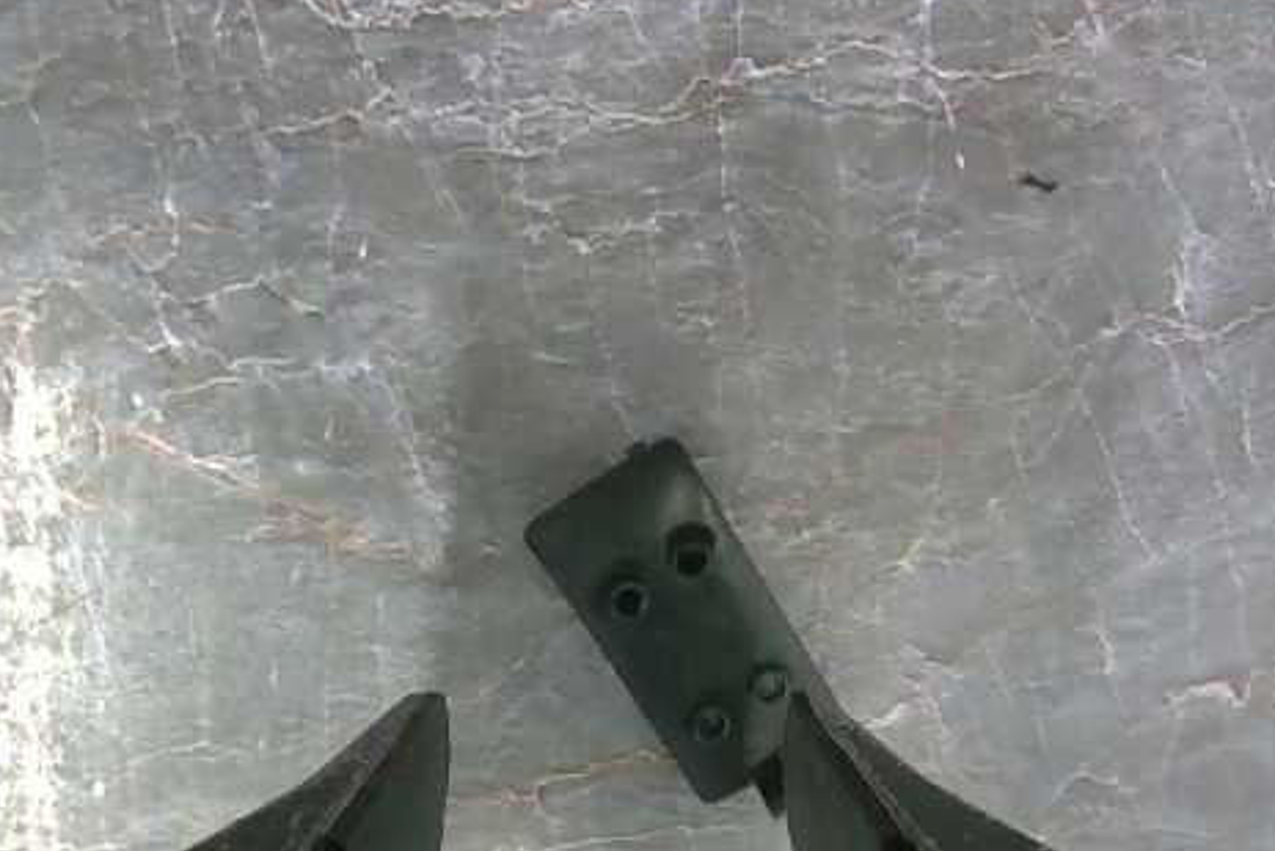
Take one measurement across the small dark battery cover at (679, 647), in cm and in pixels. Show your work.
Actual span ≈ 2.5 cm
Opposite edges: (626, 684), (767, 588)
Span in pixels = √((767 − 626)² + (684 − 588)²) = 171 px
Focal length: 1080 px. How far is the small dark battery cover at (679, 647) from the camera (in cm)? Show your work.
Depth = focal length × actual span ÷ span in pixels = 1080 × 2.5 ÷ 171 = 15.8 cm
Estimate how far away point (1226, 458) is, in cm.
18.4
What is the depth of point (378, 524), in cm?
16.1
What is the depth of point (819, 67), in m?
0.157
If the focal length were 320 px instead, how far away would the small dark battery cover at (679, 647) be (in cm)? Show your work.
Depth = focal length × actual span ÷ span in pixels = 320 × 2.5 ÷ 171 = 4.7 cm
